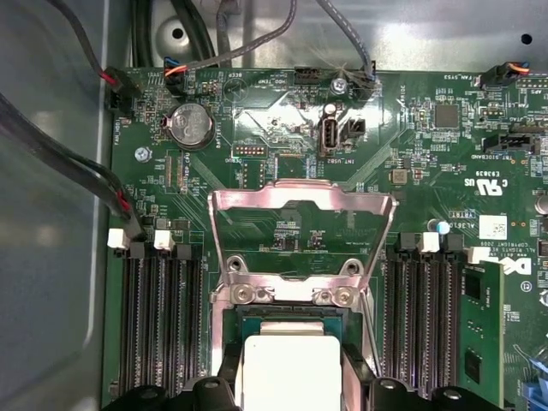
does pixel (398, 398) exceed 21 centimeters in distance from the camera
Answer:
no
How far from the camera would you say pixel (225, 217) is (centimetres)?
Answer:
16.3 centimeters
how far away is pixel (336, 157) from the camera in this shot
Use centimetres.
Answer:
16.3 centimeters
Let me know the depth of pixel (192, 363). Use centimetres.
Answer:
15.9 centimeters
Distance of pixel (440, 229) from the lens (centimetres)?
Answer:
15.3 centimeters
Camera-to-pixel (130, 249) range (centimetres)?
Answer:
14.4 centimeters
Measure how far pixel (440, 229) and pixel (192, 363) are from each other. Use centimetres.
Answer:
13.1 centimeters
Can you tell how far pixel (226, 168) is from the camera (centimetres)?
Answer:
16.4 centimeters
